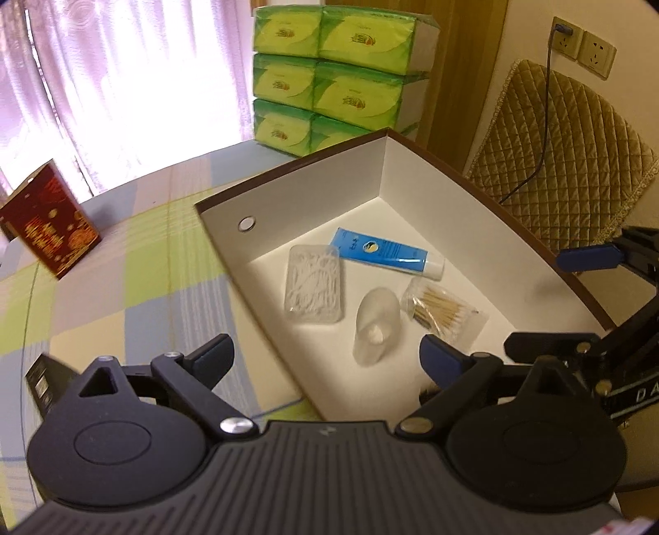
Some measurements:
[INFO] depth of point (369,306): 25.1 centimetres
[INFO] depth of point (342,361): 29.6 centimetres
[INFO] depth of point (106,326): 30.6 centimetres
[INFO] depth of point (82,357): 27.8 centimetres
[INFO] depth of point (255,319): 19.9 centimetres
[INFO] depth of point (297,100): 40.9 centimetres
